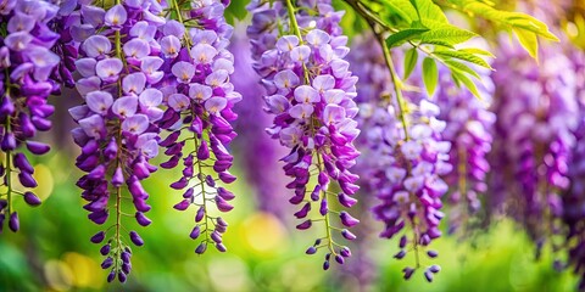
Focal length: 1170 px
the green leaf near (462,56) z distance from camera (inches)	43.7
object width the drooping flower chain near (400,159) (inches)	3.8
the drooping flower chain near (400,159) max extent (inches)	10.5
